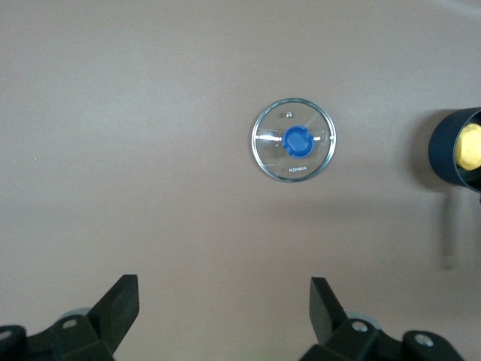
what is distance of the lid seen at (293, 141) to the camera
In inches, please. 21.9 inches
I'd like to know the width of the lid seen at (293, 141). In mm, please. 174 millimetres
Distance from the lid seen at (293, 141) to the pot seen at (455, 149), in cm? 33.2 centimetres
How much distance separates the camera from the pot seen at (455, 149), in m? 0.580 metres
